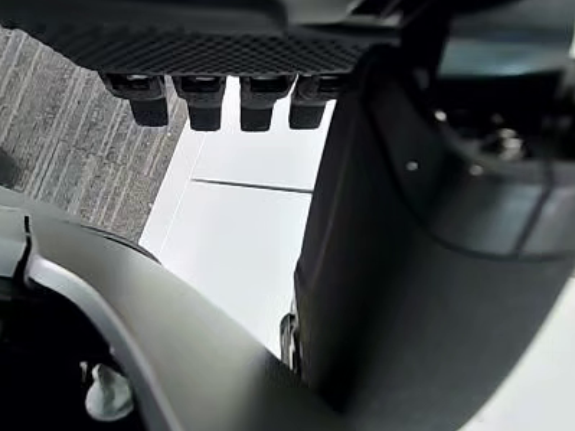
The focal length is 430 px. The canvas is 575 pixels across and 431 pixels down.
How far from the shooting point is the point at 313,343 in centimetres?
7.2

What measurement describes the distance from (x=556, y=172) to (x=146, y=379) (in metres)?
0.053

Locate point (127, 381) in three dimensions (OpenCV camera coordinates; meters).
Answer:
(-0.022, 0.023, 0.058)

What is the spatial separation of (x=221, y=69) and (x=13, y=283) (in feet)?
0.186

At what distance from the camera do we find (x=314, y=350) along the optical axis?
0.236 feet

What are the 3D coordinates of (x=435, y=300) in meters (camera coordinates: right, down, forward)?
(0.018, 0.010, 0.056)

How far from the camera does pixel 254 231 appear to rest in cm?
39.3

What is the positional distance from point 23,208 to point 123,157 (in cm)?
53.5

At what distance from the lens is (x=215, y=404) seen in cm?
5.5

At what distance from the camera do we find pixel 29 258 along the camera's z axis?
0.253 ft

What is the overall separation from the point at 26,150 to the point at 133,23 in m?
0.566

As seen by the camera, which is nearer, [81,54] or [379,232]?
[379,232]

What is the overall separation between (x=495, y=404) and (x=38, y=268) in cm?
19.9

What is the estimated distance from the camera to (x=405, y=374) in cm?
6.4

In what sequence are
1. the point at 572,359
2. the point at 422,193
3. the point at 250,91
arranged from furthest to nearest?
the point at 572,359 > the point at 250,91 > the point at 422,193

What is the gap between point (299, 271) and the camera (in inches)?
3.09

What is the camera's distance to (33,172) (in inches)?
20.73

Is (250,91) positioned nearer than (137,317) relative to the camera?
No

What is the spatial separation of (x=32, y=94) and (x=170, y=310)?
56.5 cm

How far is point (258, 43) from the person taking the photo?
0.069 m

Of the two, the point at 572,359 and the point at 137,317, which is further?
the point at 572,359

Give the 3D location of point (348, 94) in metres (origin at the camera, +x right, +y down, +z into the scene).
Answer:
(0.009, -0.017, 0.061)

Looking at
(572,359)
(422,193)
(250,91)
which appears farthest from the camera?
(572,359)
